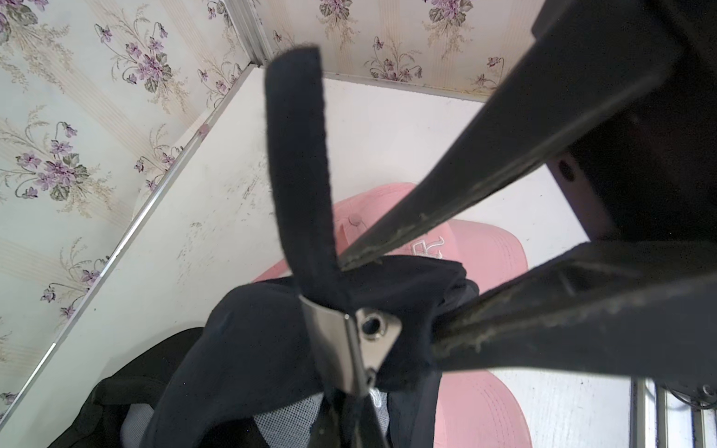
> From where the camera is, is the spot at x=145, y=218 the more distant one compared to the spot at x=98, y=103?
yes
> From where the camera is, is the spot at x=604, y=416 the more distant one compared to the spot at x=623, y=324?
yes
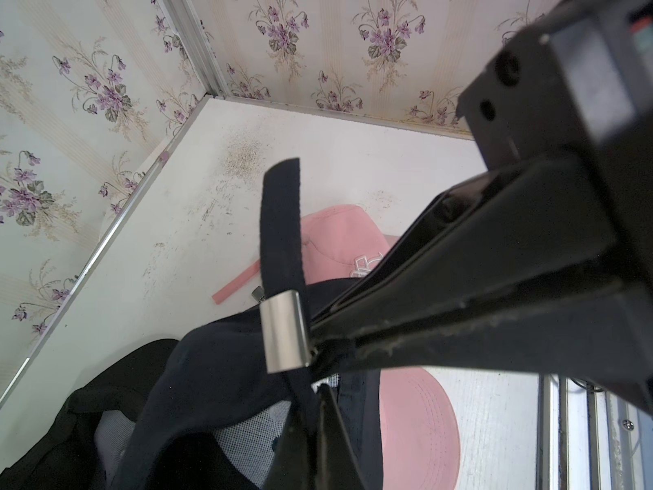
> From where the camera is, is the spot at x=9, y=143 the more distant one compared to the silver buckle at x=284, y=330?
yes
> From where the camera is, is the spot at x=272, y=112 the more distant one compared to the spot at x=73, y=30?
yes
